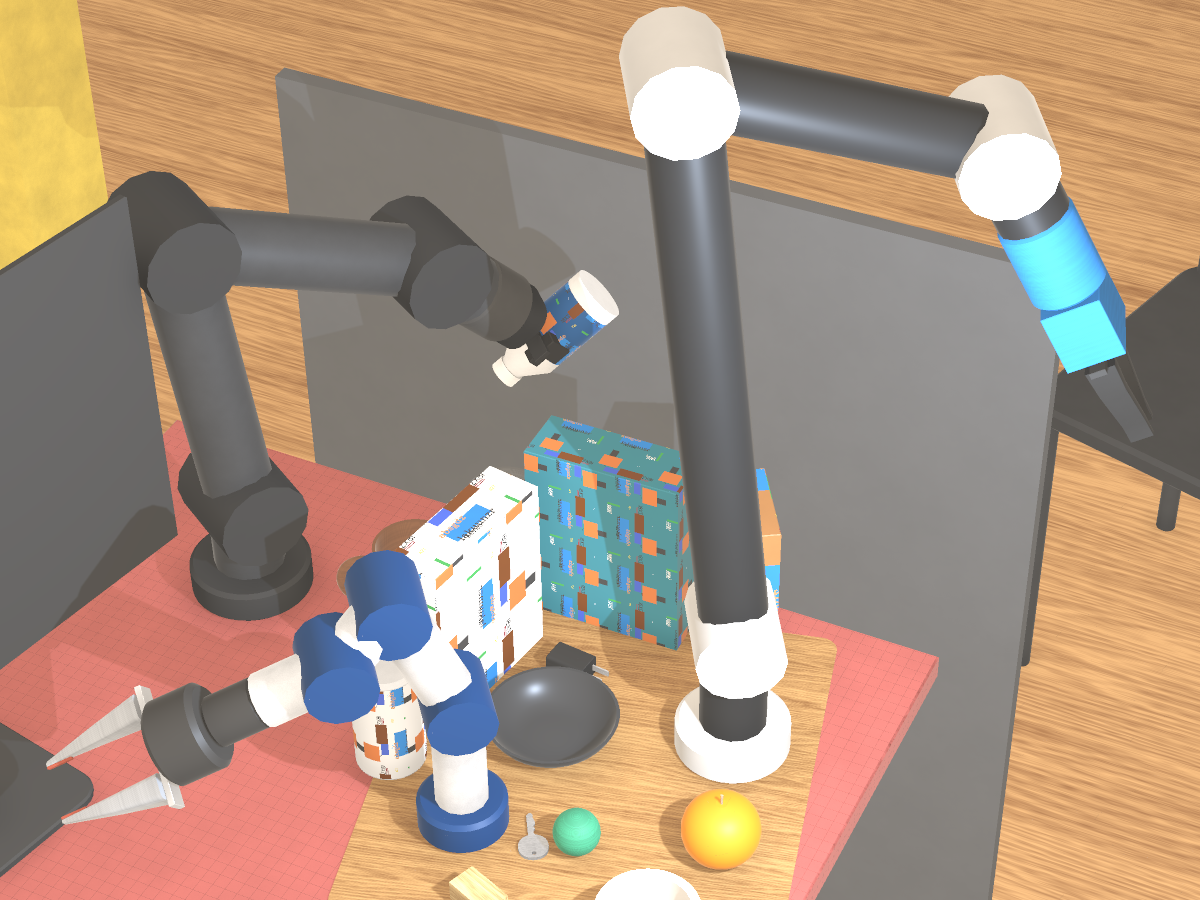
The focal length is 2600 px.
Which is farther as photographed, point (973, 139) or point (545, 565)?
point (545, 565)

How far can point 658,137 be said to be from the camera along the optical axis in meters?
1.934

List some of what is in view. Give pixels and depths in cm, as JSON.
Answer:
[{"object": "ball", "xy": [576, 832], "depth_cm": 227.8}, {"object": "box", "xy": [484, 570], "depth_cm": 237.7}]

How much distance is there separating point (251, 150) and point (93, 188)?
1.364 m

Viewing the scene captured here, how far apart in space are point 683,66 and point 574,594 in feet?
2.488

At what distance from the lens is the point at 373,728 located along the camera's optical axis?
7.661ft

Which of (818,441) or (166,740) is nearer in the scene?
(166,740)

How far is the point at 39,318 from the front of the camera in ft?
7.154

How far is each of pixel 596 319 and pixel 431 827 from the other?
1.882ft

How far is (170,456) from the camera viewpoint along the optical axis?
9.023 feet

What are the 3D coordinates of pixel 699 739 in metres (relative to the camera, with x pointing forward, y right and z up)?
(2.367, 0.091, -0.264)

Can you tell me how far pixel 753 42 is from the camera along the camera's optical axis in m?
4.952

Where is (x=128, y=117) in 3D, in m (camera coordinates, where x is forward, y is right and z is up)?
(4.769, -0.866, 0.611)

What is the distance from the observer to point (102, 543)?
2365 millimetres

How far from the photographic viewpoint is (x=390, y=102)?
276.9cm

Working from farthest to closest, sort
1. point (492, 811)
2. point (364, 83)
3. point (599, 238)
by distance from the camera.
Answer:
point (364, 83)
point (599, 238)
point (492, 811)

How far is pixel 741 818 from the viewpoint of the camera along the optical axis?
2.257 metres

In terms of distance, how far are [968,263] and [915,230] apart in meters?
0.064
